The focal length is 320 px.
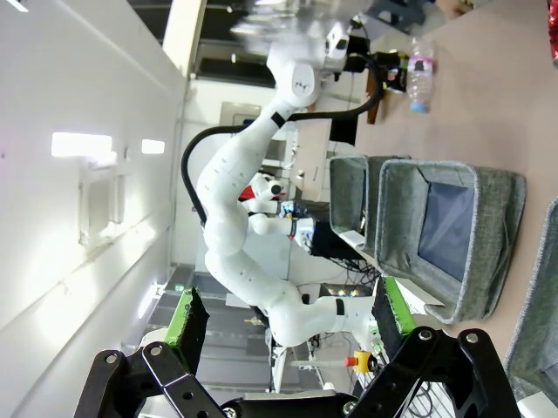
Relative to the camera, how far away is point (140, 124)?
11.637ft

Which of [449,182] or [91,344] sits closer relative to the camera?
[449,182]

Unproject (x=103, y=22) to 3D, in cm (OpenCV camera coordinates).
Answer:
(-154.4, -177.6, 218.2)

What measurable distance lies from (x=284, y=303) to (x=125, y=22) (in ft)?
10.83

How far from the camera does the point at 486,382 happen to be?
6.8cm

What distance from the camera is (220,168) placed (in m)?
0.67

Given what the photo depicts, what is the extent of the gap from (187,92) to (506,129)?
5.40m

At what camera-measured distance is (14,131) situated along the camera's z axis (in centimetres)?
143.6

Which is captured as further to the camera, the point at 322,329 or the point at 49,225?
the point at 49,225

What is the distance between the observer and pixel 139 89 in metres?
3.32

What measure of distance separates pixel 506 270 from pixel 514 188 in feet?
0.36

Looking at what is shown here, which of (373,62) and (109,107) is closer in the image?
(373,62)

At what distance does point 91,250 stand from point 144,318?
202.2cm

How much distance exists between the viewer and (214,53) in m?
4.86

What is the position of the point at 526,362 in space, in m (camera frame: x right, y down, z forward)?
(0.283, 0.162, 0.246)

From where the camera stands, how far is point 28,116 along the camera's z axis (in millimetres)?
1548

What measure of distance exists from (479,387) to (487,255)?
1.116 ft

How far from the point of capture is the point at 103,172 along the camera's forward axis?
2.78 meters

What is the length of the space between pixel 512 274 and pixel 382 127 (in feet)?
1.91

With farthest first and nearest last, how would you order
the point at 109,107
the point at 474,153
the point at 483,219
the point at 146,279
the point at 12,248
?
1. the point at 146,279
2. the point at 109,107
3. the point at 12,248
4. the point at 474,153
5. the point at 483,219

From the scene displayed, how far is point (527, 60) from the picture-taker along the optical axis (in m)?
0.28

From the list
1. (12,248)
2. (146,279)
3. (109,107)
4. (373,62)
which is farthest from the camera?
(146,279)

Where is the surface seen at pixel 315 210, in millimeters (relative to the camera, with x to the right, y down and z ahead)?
(249, -50, 1918)
